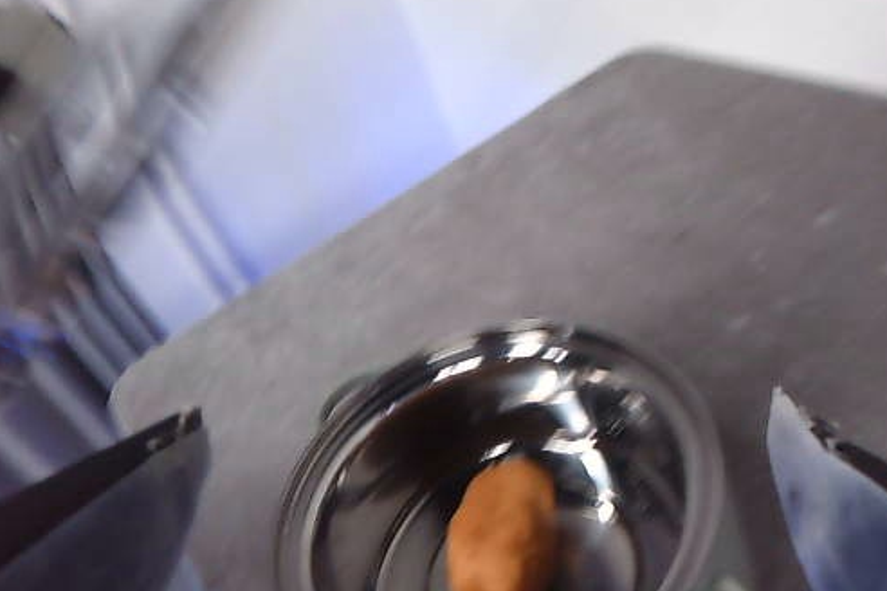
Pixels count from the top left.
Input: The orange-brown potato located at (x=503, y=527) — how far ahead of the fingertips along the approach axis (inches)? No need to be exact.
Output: 10 inches.
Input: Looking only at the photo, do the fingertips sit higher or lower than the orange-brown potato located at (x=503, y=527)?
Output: Higher.
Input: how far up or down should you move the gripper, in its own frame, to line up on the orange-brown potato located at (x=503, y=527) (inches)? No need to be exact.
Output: Down 8 inches.
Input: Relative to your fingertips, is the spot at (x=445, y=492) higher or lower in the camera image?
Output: Lower.
